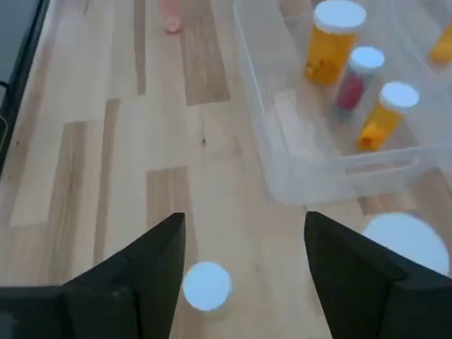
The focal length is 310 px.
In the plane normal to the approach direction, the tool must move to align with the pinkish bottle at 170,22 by 61 mm left and 96 mm up.
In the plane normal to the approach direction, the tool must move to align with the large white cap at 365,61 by 112 mm right and 53 mm up.
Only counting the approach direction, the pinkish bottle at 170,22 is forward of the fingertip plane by 317 mm.
